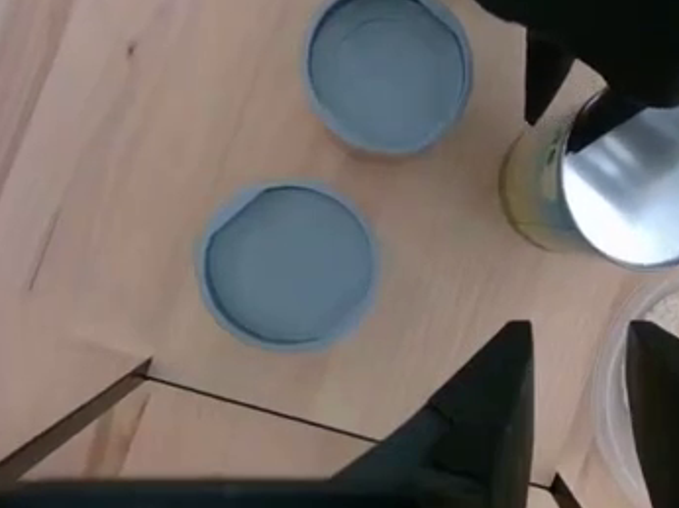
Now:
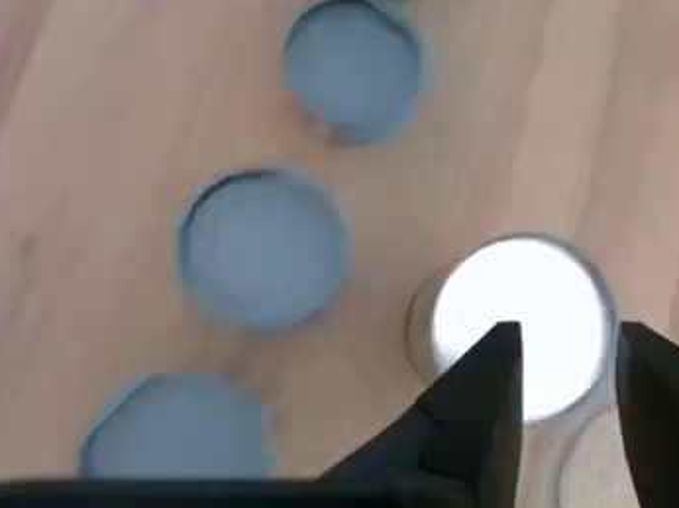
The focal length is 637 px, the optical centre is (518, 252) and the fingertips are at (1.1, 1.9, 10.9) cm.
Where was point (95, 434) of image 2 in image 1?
[213, 238]
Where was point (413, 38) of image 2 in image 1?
out of view
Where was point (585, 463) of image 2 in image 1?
[674, 319]
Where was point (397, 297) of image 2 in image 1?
[502, 137]
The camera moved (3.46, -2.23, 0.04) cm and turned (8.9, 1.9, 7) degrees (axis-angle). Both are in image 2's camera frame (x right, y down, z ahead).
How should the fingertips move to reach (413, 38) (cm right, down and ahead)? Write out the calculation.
Same point in image 1: out of view, so can't triangulate
Depth ≈ 29.3 cm
Right of the camera = (x − centre x) × depth ÷ focal length = (413 − 518) × 29.3 ÷ 637 = -4.8 cm
Down from the camera = (y − centre y) × depth ÷ focal length = (38 − 252) × 29.3 ÷ 637 = -9.8 cm
Offset = (right, down, depth) − fingertips = (-4.8, -9.8, 29.3) − (1.1, 1.9, 10.9) = (-5.9, -11.7, 18.4) cm
Between the fingers? no
